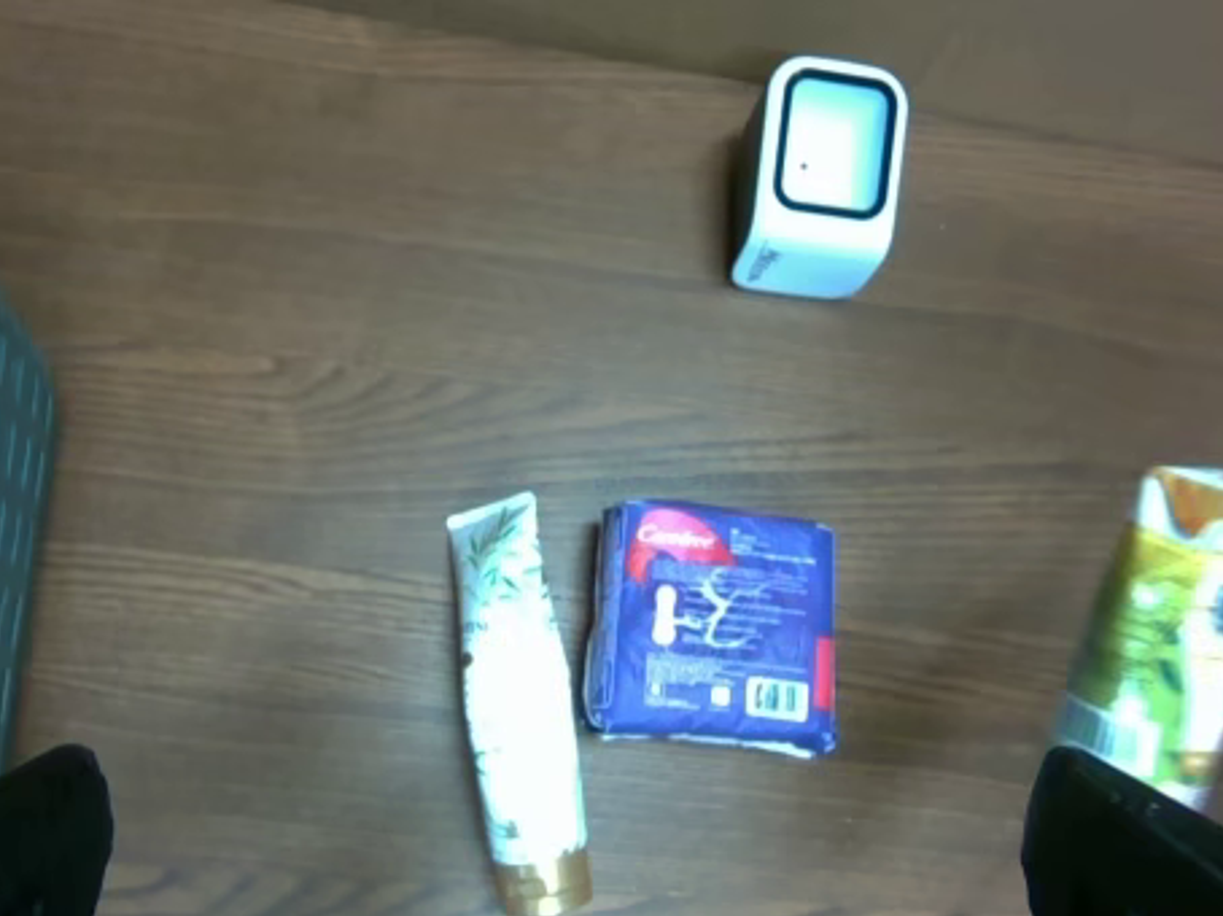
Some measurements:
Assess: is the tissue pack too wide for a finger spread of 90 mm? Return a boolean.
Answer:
True
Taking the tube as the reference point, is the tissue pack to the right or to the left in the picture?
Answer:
Right
